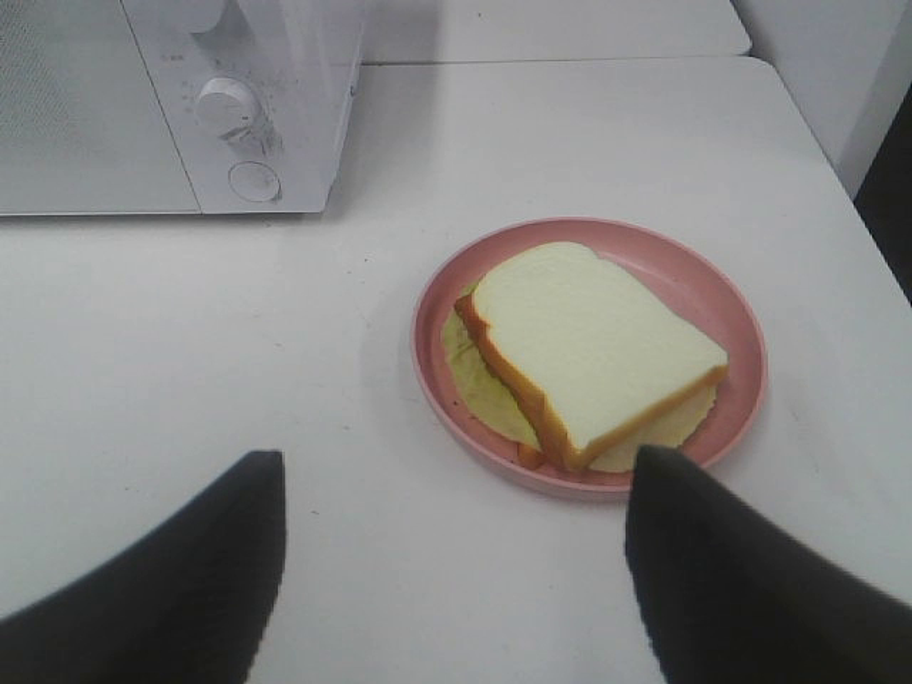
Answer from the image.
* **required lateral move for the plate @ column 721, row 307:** Right
